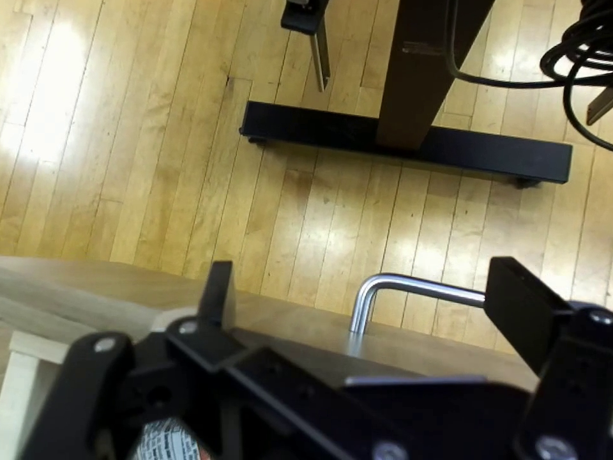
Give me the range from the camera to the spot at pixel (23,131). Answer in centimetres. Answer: 105.8 centimetres
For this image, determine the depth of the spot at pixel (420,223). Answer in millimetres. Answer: 951 millimetres
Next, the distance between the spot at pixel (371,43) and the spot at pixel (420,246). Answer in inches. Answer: 17.7 inches
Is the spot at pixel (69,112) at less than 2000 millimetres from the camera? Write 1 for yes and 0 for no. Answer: 1
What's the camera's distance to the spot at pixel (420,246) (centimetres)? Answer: 94.6 centimetres
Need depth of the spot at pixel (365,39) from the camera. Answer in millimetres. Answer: 1015 millimetres
